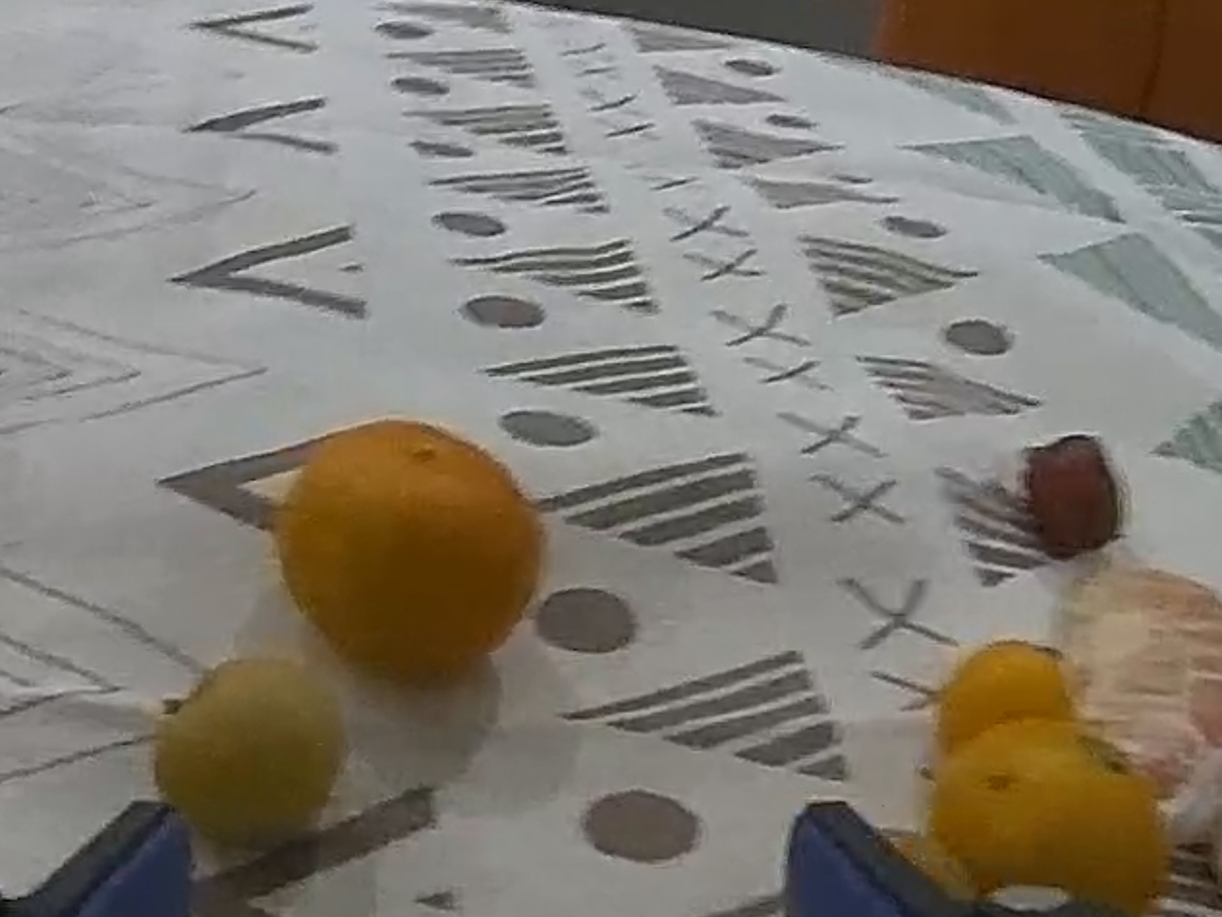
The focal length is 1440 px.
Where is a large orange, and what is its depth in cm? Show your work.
Position in the image: (410, 547)
Edge pixels: (294, 485), (521, 616)
Apparent span = √((521 − 294)² + (616 − 485)²) = 262 px
True span ≈ 4.1 cm
Depth = focal length × true span ÷ apparent span = 1440 × 4.1 ÷ 262 = 22.5 cm
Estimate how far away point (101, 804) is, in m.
0.200
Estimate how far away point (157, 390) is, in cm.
27.8
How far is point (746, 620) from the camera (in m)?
0.261
